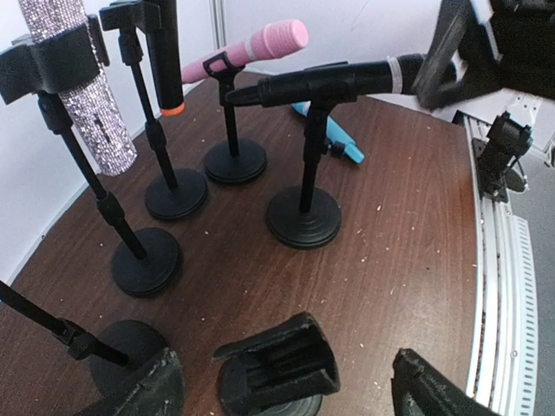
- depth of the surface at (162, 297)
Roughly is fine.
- Roughly 36 centimeters.
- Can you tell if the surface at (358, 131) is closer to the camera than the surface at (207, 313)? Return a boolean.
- false
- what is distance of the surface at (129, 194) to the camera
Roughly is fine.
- Around 47 centimeters.
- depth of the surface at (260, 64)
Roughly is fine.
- I'd say 79 centimeters.
